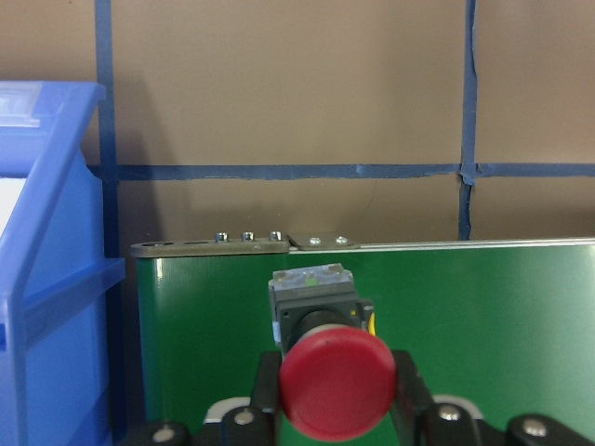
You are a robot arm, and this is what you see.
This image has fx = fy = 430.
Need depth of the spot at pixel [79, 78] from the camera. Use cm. ~27.4 cm
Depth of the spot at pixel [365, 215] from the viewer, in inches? ~11.9 in
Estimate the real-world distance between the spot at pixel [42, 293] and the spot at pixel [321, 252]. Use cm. ~12.9 cm
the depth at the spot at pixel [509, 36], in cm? ~30.2 cm
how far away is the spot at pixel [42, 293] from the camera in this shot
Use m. ~0.181 m
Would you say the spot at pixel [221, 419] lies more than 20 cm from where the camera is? No
